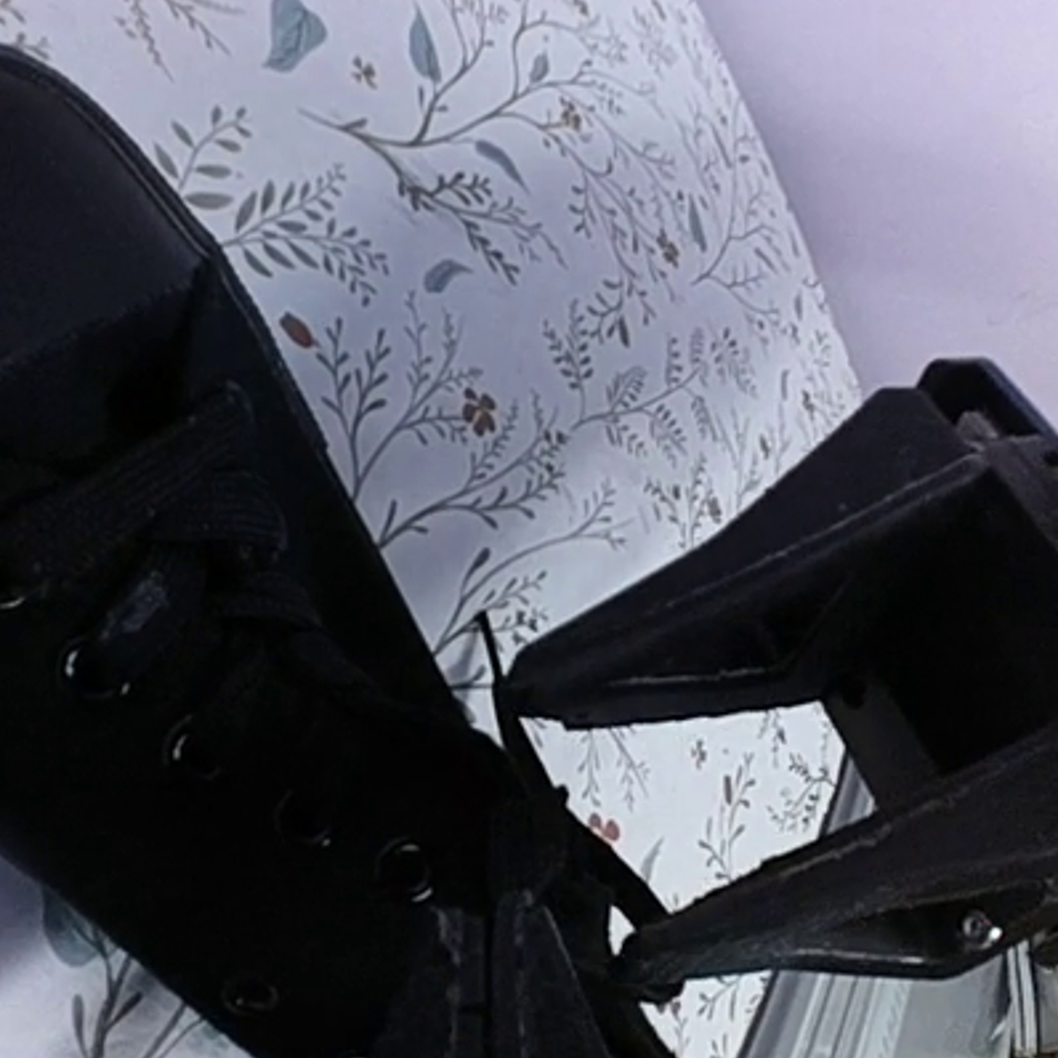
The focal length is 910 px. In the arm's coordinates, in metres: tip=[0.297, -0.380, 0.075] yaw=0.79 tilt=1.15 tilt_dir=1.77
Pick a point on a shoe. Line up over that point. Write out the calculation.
Shoe: pixel (65, 554)
Going straight down, the gripper lands at: (344, 928)
Error right in the picture ≈ -0.044 m
Error up in the picture ≈ 0.040 m
Picture right, in the arm's axes = (cos(yaw), sin(yaw)) = (cos(0.79), sin(0.79)) = (0.704, 0.710)
Picture up, in the arm's axes = (-sin(yaw), cos(yaw)) = (-0.710, 0.704)
Move = error right * picture right + error up * picture up = -0.044 * (0.704, 0.710) + 0.040 * (-0.710, 0.704) = (-0.059, -0.003) m
Target = tip + move = (0.297, -0.380) + (-0.059, -0.003) = (0.238, -0.383) m
Length of the move = sqrt((-0.059)^2 + (-0.003)^2) = 0.059 m
Lined up to begin with (within 0.02 m)? 0.059 >= 0.02, so no
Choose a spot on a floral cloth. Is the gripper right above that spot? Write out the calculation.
Floral cloth: pixel (426, 81)
Going straight down, the gripper lands at: (344, 928)
Error right in the picture ≈ 0.051 m
Error up in the picture ≈ 0.228 m
Picture right, in the arm's axes = (cos(yaw), sin(yaw)) = (cos(0.79), sin(0.79)) = (0.704, 0.710)
Picture up, in the arm's axes = (-sin(yaw), cos(yaw)) = (-0.710, 0.704)
Move = error right * picture right + error up * picture up = 0.051 * (0.704, 0.710) + 0.228 * (-0.710, 0.704) = (-0.126, 0.197) m
Target = tip + move = (0.297, -0.380) + (-0.126, 0.197) = (0.171, -0.183) m
Length of the move = sqrt((-0.126)^2 + 0.197^2) = 0.234 m
Lined up (within 0.02 m)? 0.234 >= 0.02, so no
